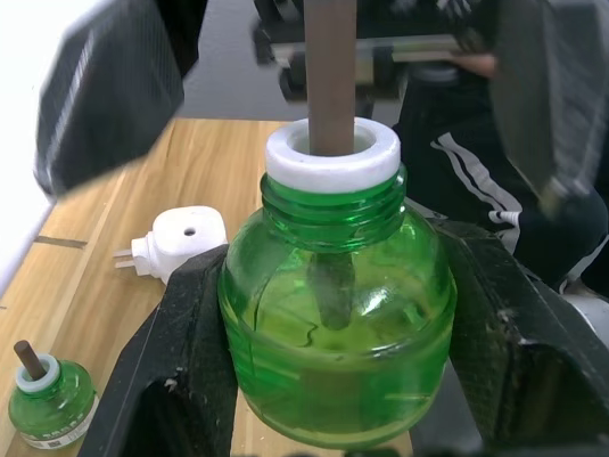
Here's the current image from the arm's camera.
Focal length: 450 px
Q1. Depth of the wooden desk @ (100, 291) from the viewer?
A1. Roughly 0.322 metres

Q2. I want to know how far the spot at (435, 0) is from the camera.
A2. Roughly 0.099 metres

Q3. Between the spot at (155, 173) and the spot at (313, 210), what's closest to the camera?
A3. The spot at (313, 210)

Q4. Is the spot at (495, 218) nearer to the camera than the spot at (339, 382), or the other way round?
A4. The spot at (339, 382)

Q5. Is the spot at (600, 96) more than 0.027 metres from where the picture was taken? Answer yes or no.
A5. Yes

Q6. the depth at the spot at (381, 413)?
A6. Roughly 0.077 metres

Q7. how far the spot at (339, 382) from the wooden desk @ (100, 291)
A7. Roughly 0.295 metres

